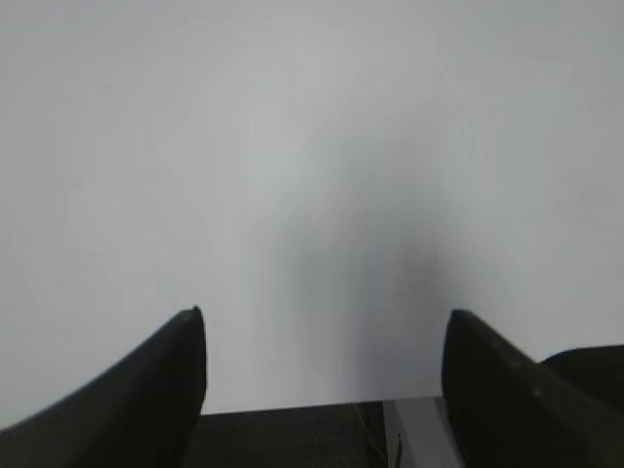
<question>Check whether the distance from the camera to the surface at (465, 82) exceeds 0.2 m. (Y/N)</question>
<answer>Y</answer>
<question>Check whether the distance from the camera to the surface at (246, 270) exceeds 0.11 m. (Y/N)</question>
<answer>Y</answer>
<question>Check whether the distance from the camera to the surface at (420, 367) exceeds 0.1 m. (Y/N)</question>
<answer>Y</answer>
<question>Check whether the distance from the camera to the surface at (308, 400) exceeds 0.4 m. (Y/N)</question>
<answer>N</answer>
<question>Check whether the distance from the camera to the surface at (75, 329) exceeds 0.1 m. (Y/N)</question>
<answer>Y</answer>
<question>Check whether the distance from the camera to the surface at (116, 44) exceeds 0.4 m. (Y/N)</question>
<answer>N</answer>
